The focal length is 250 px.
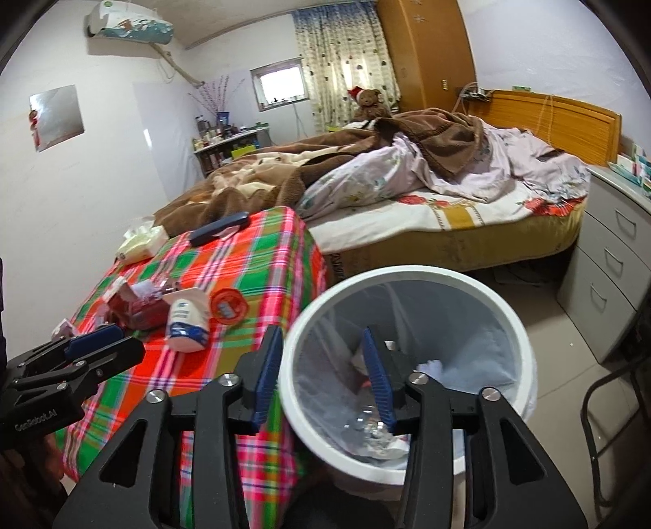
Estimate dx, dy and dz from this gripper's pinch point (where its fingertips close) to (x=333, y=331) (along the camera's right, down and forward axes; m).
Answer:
(0.016, 0.037, 0.163)

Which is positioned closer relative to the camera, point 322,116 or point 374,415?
point 374,415

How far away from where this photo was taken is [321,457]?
14.1cm

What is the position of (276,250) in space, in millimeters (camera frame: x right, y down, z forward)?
(-70, -32, 410)

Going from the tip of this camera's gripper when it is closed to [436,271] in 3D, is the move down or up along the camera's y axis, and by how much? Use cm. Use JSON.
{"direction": "up", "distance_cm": 3.5}

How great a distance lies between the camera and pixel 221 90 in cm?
208.4

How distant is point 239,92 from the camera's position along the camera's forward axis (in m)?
2.138

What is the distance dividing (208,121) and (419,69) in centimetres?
220.9

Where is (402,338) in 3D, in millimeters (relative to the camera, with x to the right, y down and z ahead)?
(119, 98, 333)

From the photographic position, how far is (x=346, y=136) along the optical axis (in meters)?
1.392

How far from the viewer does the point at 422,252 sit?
626mm

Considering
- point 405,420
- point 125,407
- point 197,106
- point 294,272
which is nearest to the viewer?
point 405,420

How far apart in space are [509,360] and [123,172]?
200.2 centimetres

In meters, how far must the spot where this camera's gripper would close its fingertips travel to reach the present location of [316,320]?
0.140

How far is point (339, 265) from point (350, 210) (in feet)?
0.610

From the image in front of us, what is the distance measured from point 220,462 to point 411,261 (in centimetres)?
66.0

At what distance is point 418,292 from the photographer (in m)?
0.291

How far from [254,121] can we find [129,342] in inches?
112.21

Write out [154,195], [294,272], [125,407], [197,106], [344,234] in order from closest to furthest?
1. [125,407]
2. [294,272]
3. [344,234]
4. [154,195]
5. [197,106]

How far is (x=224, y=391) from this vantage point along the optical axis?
70mm

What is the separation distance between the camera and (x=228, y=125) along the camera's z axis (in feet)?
7.512

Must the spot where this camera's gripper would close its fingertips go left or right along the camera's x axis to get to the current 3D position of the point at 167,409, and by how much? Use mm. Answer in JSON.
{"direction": "left", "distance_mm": 49}

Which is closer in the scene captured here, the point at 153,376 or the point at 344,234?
the point at 153,376

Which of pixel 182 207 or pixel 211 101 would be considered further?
pixel 211 101

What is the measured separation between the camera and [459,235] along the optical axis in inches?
23.40

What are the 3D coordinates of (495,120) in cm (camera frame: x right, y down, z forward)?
(124.5, -105.3, 119.8)

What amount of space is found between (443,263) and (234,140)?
2402mm
